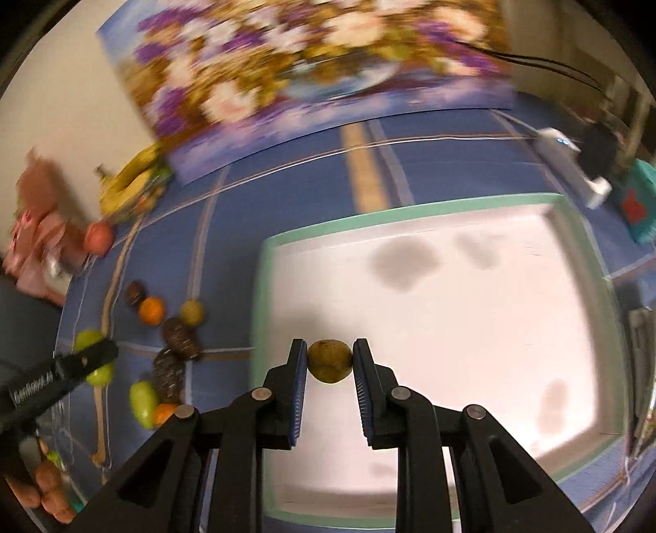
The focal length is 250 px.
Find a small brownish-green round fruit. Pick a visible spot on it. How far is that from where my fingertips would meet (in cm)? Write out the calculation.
Where the fingertips would meet: pixel (329, 350), depth ≈ 12.9 cm
Small brownish-green round fruit: pixel (330, 363), depth ≈ 11.4 cm
Ahead = object depth - fingertip depth = 11.4 - 12.9 = -1.5 cm
Right of the fingertips ≈ 0.1 cm
Down from the fingertips ≈ 0.2 cm
Straight-line distance = √(ahead² + right² + down²) = √((-1.5)² + 0.1² + 0.2²) = 1.5 cm
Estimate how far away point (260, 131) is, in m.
0.319
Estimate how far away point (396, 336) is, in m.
0.179
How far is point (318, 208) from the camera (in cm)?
24.8
